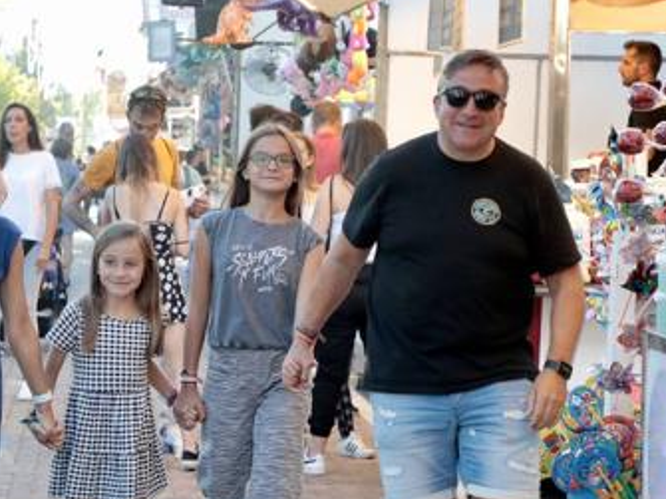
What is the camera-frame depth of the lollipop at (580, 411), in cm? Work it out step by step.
Opposite edges: (582, 384), (581, 431)
Real span across the view ≈ 18.4 cm
Span in the image = √((582 - 581)² + (431 - 384)²) = 47 px
Focal length ≈ 2140 px
Distance from the camera = focal length × real span / span in the image = 2140 × 18.4 / 47 = 837.8 cm
